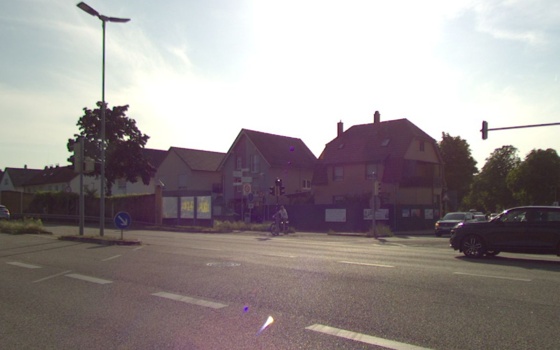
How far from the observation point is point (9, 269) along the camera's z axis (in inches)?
404

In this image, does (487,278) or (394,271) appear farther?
(394,271)

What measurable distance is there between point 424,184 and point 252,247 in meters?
31.2

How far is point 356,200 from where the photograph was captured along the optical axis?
4218 cm

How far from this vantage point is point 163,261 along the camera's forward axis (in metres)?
11.5

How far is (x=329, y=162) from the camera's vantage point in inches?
1992

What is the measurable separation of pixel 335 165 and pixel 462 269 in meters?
38.9

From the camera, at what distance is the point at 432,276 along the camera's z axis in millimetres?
9548

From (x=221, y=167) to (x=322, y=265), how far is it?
5070 centimetres

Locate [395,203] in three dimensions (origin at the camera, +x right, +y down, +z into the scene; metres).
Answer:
(9.18, 2.25, 39.03)

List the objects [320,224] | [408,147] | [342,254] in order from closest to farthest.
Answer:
[342,254] → [320,224] → [408,147]

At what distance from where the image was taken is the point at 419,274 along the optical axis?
31.7ft

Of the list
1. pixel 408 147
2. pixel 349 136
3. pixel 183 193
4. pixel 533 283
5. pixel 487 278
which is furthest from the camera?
pixel 183 193

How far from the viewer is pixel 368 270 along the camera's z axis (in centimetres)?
1040

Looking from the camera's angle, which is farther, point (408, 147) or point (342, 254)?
point (408, 147)

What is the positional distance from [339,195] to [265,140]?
48.3ft

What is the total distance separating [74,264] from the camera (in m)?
11.0

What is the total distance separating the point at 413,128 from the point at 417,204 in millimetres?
9085

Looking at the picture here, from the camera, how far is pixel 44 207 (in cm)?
4652

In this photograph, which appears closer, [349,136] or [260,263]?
[260,263]

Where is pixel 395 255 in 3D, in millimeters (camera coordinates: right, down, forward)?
(3570, 2418, 15053)

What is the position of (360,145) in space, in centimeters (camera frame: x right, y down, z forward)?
(835, -300, 5082)

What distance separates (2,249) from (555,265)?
15.8m
